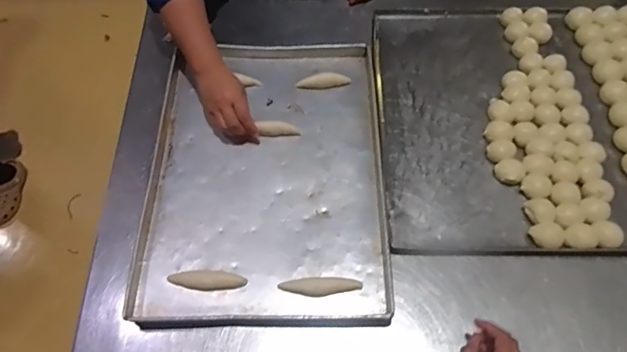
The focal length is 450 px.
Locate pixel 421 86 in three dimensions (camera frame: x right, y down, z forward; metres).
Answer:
(0.204, -0.170, 0.856)

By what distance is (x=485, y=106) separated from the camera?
0.82 meters

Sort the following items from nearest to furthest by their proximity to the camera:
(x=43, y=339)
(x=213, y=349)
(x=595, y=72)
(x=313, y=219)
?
(x=213, y=349) < (x=313, y=219) < (x=595, y=72) < (x=43, y=339)

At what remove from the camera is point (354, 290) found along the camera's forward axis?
0.66 meters

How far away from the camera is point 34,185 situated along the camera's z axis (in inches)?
73.00

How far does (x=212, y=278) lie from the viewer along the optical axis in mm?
672

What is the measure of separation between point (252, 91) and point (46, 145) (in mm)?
1512

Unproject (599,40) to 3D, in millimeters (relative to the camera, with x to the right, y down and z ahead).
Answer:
(553, -262, 874)

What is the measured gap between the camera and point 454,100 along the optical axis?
2.744 ft

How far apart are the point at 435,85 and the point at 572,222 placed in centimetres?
33.5

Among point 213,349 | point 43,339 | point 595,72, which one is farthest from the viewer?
point 43,339

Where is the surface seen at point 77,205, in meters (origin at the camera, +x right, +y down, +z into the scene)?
(-0.890, 0.112, 1.710)

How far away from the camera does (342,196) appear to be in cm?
74.9

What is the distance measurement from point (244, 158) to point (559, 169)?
1.731ft

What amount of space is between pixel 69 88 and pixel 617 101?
6.972ft

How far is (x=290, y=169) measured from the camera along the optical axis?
30.82 inches

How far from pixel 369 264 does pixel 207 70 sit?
42.2 centimetres

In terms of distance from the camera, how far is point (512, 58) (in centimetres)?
87.7

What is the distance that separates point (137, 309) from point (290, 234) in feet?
0.81

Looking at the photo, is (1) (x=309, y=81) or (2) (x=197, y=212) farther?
(1) (x=309, y=81)

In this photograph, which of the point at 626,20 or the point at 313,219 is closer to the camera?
the point at 313,219

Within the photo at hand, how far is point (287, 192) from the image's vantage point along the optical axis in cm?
76.1

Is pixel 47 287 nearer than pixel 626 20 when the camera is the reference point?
No
